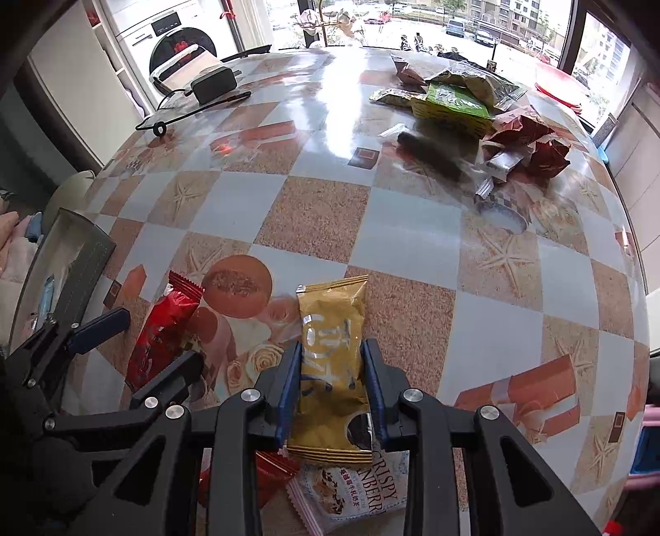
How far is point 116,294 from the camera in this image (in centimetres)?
16.3

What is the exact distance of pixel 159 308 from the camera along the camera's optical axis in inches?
5.11

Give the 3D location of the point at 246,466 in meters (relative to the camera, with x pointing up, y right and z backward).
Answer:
(-0.046, -0.022, -0.049)

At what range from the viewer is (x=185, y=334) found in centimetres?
14.2

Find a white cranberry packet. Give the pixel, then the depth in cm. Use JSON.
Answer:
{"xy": [355, 499], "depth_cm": 8.3}

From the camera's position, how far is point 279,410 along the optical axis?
0.242 ft

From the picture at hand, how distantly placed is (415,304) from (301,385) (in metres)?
0.074

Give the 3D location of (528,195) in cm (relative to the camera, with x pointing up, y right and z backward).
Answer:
(7.2, 16.3, -15.7)

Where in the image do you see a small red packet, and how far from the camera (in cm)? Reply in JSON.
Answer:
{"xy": [272, 470], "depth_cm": 9.7}

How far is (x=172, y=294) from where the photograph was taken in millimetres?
134

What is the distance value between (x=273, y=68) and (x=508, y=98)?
0.364 meters

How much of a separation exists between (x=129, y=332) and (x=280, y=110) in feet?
0.867

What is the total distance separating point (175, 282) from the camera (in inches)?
5.49

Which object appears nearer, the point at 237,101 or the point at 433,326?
the point at 433,326

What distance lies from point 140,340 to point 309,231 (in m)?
0.131

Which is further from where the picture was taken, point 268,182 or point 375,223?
point 268,182

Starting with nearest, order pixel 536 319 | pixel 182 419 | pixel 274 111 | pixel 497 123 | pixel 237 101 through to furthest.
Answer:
pixel 182 419
pixel 536 319
pixel 497 123
pixel 274 111
pixel 237 101

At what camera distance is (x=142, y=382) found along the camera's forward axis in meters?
0.115

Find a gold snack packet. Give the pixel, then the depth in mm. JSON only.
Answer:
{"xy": [332, 351], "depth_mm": 112}

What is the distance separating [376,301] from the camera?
13.8 centimetres
